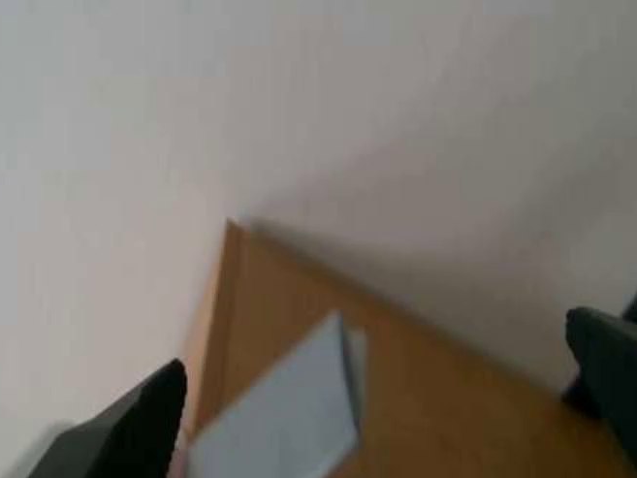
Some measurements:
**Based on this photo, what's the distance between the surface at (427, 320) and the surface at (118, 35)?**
28.6 cm

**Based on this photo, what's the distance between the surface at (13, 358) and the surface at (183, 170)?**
20.9 cm

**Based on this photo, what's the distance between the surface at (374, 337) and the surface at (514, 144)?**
15.3 cm

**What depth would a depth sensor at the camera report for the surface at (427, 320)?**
40.7 cm

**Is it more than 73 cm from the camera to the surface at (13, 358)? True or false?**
false

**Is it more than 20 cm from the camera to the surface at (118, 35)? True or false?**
true

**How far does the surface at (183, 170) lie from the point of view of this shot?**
35.2 cm

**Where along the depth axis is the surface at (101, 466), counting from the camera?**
8.8 cm

